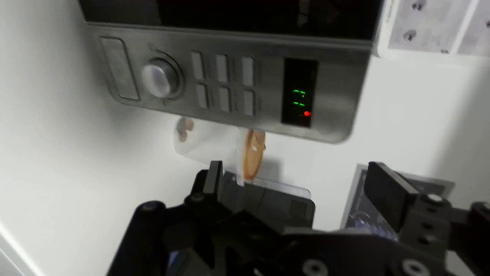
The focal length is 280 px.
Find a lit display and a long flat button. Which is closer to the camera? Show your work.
Lit display: pixel (298, 80), depth ≈ 19.7 cm
Long flat button: pixel (120, 69), depth ≈ 25.2 cm
Comparison: 19.7 < 25.2
Closer: lit display
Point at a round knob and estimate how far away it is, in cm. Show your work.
Location: (159, 78)
Endpoints: (148, 91), (173, 66)
Size in pixels = √((173 - 148)² + (91 - 66)²) = 35 px
Real size ≈ 3.1 cm
Distance = focal length · real size / size in pixels = 280 · 3.1 / 35 = 24.8 cm
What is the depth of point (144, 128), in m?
0.357
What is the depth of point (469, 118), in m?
0.561
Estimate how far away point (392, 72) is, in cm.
56.0
